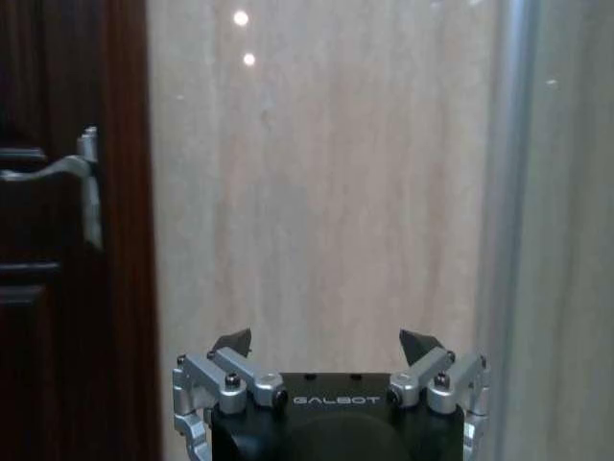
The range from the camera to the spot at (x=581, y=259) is five hundred nine millimetres.
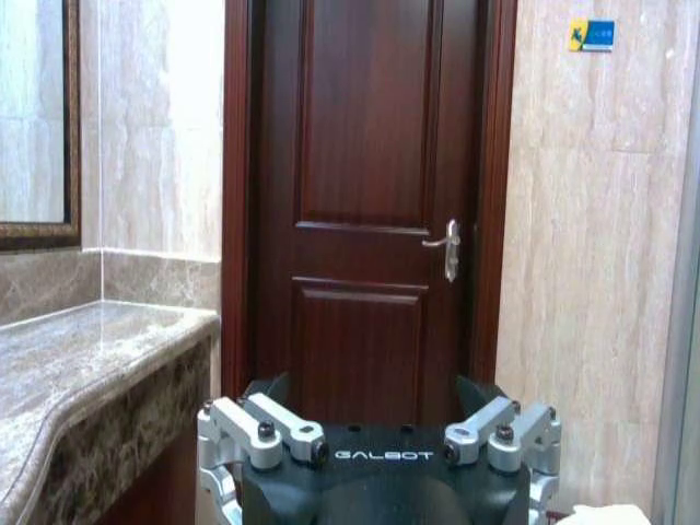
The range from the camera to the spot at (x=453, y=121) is one thousand eighty-three millimetres.
